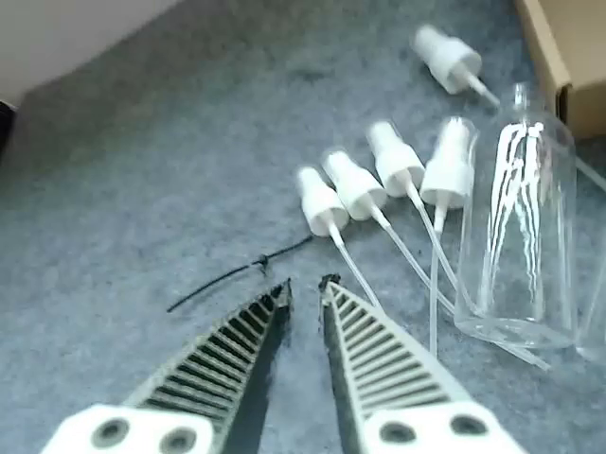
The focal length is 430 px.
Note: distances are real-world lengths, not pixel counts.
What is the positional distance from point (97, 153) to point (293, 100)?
8.51 inches

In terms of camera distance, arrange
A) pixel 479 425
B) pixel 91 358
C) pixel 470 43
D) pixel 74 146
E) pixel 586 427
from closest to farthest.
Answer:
1. pixel 479 425
2. pixel 586 427
3. pixel 470 43
4. pixel 91 358
5. pixel 74 146

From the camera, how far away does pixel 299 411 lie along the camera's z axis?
222mm

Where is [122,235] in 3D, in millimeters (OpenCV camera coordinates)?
(-145, 7, 345)

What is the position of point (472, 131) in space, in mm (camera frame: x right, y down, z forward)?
(85, -47, 215)

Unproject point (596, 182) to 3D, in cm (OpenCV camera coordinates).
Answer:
(13.2, -2.0, 19.2)

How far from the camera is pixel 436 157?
0.711 feet

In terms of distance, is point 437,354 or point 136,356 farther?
point 136,356

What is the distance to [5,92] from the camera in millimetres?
531

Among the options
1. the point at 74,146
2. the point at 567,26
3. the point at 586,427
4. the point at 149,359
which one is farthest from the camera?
the point at 74,146

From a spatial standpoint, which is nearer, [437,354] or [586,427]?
[586,427]

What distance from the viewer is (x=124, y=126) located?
40.2 centimetres

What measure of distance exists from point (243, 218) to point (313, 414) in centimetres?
13.1

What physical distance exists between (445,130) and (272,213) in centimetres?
11.6

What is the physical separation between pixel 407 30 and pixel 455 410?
10.13 inches

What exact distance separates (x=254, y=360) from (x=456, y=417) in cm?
4.5

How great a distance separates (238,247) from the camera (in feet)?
0.923

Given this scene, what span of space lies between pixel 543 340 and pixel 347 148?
148mm

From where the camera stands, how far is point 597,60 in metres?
0.208

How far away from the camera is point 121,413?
0.252ft

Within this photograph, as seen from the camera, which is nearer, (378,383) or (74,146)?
(378,383)

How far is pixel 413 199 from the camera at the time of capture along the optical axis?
0.725ft

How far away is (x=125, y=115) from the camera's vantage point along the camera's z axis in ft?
1.336
